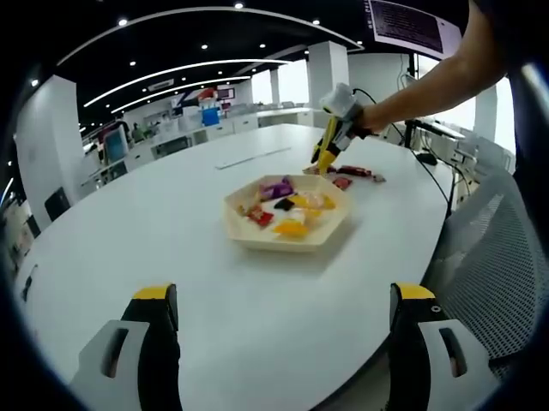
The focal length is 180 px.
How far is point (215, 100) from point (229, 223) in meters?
5.87

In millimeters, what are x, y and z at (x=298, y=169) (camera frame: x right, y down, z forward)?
(46, -110, 498)

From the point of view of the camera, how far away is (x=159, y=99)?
15.328ft

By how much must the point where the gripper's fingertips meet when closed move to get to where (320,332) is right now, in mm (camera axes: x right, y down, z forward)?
(41, 73, 23)

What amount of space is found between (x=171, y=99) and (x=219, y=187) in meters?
7.11

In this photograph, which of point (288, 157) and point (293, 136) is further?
point (293, 136)

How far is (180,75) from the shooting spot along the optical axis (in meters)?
4.08

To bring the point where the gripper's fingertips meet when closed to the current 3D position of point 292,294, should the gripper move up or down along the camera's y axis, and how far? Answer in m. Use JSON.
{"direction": "down", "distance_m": 0.048}

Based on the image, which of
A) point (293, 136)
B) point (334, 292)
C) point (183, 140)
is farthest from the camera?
point (183, 140)

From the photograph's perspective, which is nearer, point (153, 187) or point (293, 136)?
point (153, 187)

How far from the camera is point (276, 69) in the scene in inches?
192.46

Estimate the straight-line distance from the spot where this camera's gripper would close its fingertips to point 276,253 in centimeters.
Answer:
12.2

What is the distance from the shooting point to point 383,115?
12.23 inches

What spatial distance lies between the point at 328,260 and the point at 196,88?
7346mm

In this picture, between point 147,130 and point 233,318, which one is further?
point 147,130

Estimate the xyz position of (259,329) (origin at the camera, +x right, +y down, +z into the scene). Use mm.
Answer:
(-23, 123, 155)

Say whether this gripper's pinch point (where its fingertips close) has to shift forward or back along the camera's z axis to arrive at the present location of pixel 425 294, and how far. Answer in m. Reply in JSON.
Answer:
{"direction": "back", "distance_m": 0.056}

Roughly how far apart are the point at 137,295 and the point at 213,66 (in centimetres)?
674.7

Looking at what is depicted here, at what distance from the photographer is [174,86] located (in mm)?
4537

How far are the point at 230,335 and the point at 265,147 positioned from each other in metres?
0.69

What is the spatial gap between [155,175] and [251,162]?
419mm

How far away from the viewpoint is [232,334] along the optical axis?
0.489ft

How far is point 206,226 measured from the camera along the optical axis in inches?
12.13

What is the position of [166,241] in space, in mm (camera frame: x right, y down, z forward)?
(-206, 60, 275)

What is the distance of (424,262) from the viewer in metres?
0.19

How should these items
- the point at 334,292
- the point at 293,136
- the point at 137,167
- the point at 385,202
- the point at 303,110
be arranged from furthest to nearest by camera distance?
the point at 303,110
the point at 137,167
the point at 293,136
the point at 385,202
the point at 334,292

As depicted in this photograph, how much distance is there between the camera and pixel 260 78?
5.24 m
